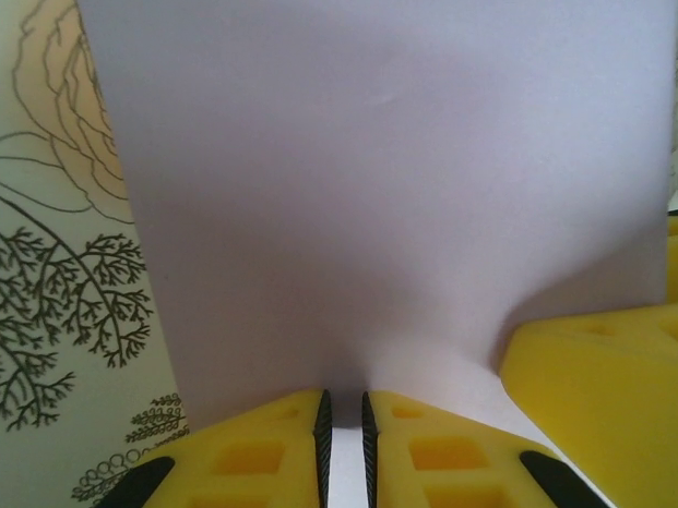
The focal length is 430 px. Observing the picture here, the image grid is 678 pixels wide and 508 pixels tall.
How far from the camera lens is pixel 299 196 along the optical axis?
0.258 feet

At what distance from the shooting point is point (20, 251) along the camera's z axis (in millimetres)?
64

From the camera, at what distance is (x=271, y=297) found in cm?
8.2

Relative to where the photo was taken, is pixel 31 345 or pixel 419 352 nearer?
pixel 31 345

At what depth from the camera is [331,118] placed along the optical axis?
0.253ft

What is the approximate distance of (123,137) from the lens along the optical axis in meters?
0.068

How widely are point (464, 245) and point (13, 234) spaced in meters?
0.081

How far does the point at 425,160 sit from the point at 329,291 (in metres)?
0.033

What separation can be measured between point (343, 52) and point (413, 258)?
0.138ft

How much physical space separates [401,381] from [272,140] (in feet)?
0.194

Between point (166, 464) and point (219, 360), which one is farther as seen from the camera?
point (219, 360)

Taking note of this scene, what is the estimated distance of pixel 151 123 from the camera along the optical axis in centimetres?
6.9

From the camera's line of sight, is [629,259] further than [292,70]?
Yes

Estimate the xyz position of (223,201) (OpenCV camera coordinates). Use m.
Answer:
(-0.021, -0.009, 0.075)

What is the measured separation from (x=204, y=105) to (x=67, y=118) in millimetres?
21

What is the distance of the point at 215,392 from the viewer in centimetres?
8.3

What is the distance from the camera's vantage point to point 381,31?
0.251ft

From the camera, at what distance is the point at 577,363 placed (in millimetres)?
72

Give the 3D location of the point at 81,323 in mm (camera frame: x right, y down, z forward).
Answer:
(-43, 12, 70)

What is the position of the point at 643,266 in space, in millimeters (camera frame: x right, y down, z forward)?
(73, 3, 101)
